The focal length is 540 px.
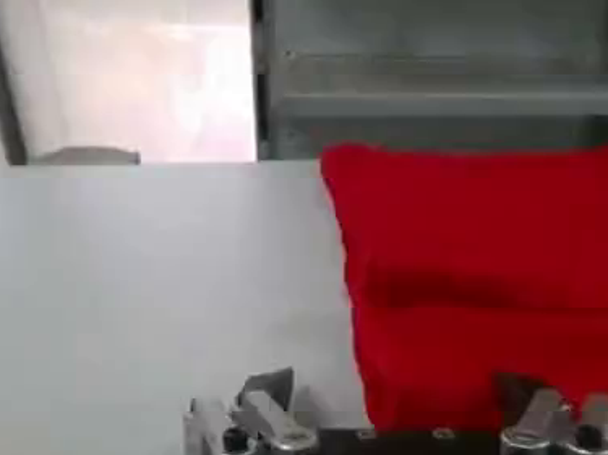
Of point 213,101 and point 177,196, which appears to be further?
point 213,101

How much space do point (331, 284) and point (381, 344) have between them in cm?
6.8

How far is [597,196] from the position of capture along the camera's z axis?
40.6 cm

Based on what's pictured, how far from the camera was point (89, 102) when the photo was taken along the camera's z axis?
1.569 meters

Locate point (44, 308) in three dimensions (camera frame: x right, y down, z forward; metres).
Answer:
(-0.135, 0.043, 0.294)

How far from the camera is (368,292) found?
288 millimetres

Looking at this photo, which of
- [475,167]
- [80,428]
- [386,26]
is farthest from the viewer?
[386,26]

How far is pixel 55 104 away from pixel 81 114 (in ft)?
0.228

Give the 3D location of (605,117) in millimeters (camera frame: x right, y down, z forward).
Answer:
(822, -302, 1384)

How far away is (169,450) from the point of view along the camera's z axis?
8.09 inches

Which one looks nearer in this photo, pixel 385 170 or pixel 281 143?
pixel 385 170

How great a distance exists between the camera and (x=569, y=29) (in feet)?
4.391

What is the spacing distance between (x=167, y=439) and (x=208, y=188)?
257 mm

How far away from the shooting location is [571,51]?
1.360m

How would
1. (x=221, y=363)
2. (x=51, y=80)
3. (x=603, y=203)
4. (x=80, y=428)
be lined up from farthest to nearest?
1. (x=51, y=80)
2. (x=603, y=203)
3. (x=221, y=363)
4. (x=80, y=428)

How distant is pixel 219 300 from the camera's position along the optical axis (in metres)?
0.297

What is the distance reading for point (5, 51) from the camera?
1517 millimetres

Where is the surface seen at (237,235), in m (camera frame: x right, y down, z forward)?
(-0.043, 0.006, 0.366)

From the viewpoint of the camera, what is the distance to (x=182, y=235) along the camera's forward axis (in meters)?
0.367

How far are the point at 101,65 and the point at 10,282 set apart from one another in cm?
134.5

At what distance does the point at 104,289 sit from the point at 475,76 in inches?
41.14

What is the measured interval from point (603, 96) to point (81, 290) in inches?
42.58

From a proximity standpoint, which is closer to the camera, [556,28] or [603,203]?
[603,203]
